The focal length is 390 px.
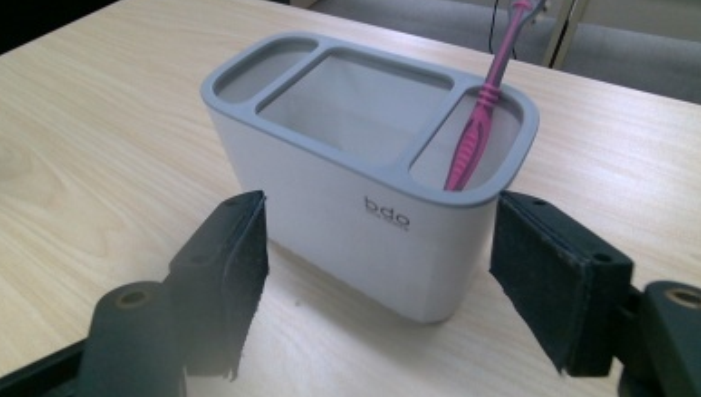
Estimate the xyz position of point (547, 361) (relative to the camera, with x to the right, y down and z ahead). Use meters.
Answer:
(0.104, 0.086, 0.208)

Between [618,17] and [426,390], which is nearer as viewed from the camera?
[426,390]

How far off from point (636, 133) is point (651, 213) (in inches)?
3.37

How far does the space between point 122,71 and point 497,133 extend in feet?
1.358

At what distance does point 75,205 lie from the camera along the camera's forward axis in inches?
11.78

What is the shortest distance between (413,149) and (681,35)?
1537mm

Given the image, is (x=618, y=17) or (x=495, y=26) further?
(x=495, y=26)

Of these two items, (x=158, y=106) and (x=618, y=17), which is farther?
(x=618, y=17)

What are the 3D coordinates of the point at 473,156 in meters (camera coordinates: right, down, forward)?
(0.058, -0.020, 0.186)

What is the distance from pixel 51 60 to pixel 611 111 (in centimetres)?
59.0

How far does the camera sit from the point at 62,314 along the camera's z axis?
0.240 m

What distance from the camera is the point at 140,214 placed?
11.38 inches

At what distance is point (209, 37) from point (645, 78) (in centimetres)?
166.1

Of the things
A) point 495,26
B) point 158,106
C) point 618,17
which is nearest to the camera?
point 158,106

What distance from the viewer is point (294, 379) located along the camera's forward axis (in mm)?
208

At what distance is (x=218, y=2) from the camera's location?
0.525 metres

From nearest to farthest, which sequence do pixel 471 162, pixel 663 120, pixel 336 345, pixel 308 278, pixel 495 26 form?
pixel 471 162
pixel 336 345
pixel 308 278
pixel 663 120
pixel 495 26

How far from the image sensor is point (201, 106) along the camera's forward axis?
1.228 ft

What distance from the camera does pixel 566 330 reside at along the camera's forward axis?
0.073 meters

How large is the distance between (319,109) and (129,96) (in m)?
0.257

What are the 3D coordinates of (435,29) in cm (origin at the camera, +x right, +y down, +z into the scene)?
(37.8, -74.9, 174.1)

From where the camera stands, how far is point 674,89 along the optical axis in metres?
1.439

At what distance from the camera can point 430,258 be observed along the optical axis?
16.4 centimetres
